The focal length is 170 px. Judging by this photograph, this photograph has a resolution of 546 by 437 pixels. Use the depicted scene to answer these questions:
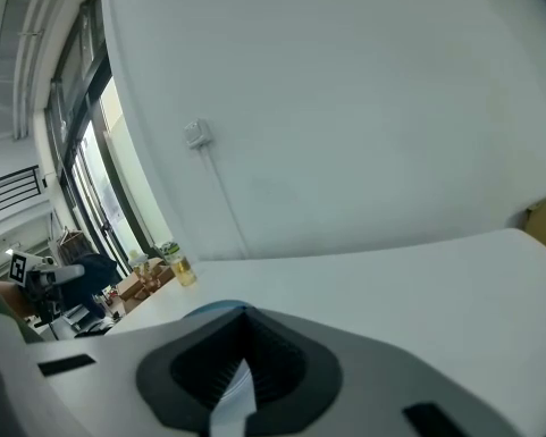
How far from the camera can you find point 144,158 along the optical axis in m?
0.626

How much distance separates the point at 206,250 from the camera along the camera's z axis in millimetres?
745

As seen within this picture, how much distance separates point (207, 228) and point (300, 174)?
0.447 m

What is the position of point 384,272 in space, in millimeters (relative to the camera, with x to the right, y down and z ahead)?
(259, 122, 358)

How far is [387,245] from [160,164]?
93.1 centimetres

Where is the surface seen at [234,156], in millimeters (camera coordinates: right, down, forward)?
(-127, -215, 552)

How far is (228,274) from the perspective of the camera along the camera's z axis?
578 mm

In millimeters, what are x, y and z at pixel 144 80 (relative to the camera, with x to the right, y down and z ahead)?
(-543, -638, 502)

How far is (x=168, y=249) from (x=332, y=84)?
72.8 centimetres

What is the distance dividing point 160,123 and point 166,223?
465 millimetres

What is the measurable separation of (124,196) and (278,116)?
163.9 centimetres

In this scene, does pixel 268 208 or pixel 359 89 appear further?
pixel 268 208

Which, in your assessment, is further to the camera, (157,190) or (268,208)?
(157,190)

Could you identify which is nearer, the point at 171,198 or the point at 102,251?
the point at 171,198

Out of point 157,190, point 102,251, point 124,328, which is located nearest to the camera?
point 124,328

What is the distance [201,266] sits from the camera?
0.709 metres

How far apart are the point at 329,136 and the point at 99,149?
197.1cm

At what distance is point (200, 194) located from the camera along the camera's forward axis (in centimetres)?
64.3

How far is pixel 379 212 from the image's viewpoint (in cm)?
48.7

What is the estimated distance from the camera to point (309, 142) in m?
0.474

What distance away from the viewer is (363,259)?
0.429 metres

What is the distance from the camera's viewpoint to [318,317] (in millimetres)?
315

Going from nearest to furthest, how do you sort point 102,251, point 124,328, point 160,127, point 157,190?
1. point 124,328
2. point 160,127
3. point 157,190
4. point 102,251
